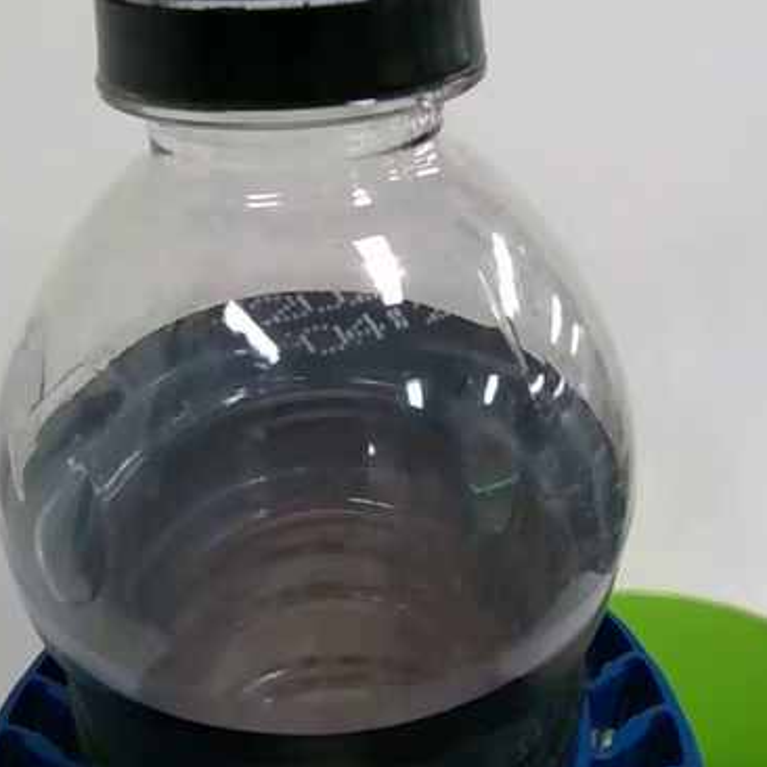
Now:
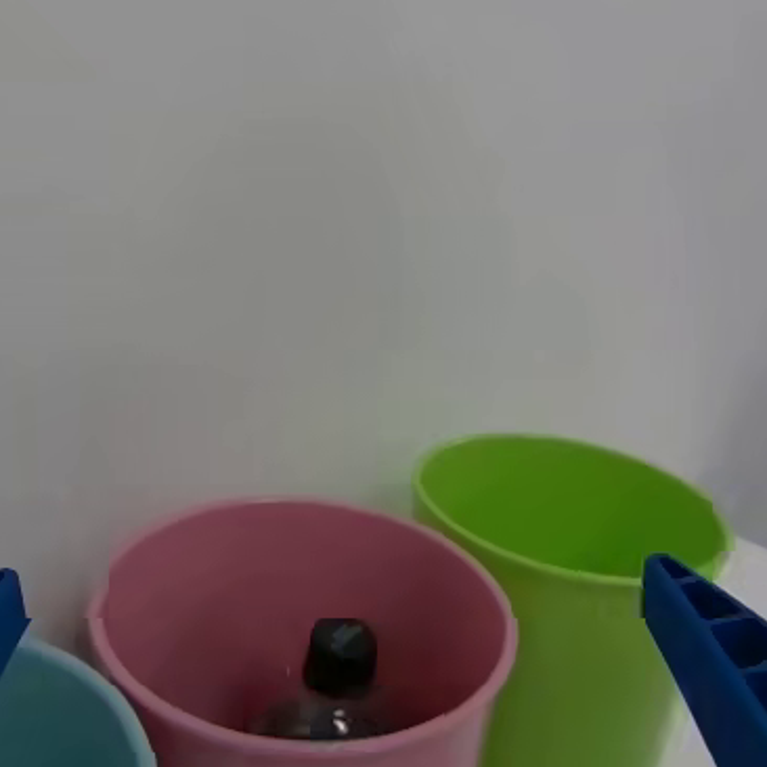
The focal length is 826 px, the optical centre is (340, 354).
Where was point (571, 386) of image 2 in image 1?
[699, 528]
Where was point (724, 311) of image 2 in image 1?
out of view
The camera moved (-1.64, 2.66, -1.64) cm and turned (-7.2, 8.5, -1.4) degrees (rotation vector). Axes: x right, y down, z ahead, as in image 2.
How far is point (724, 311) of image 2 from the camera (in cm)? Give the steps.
Match in image 1: out of view, so can't triangulate
Estimated depth ≈ 78.9 cm
